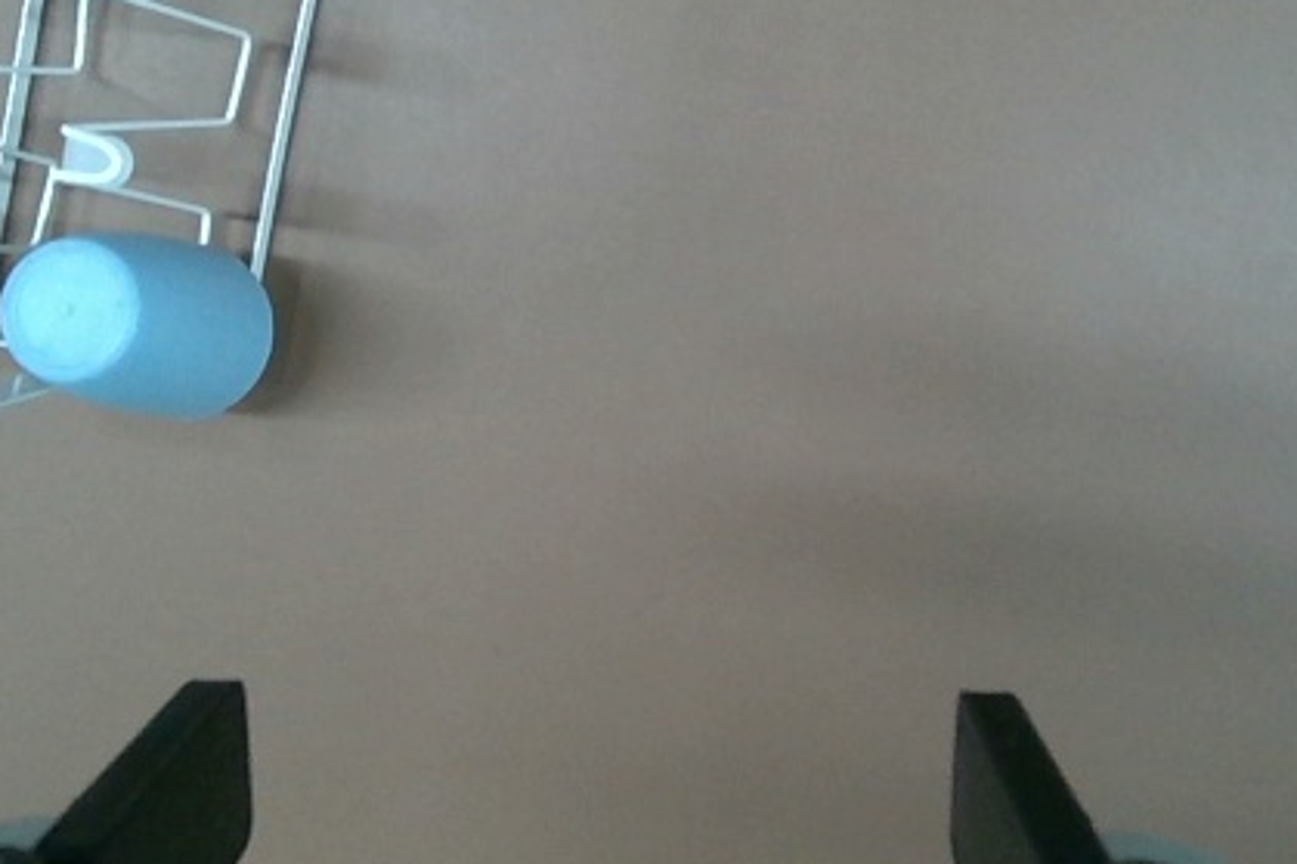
[request] Not the length, the width: how wide is the cup at (143,329)? Measure in centimeters. A rough figure will do. Answer in JSON.
[reply] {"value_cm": 7}
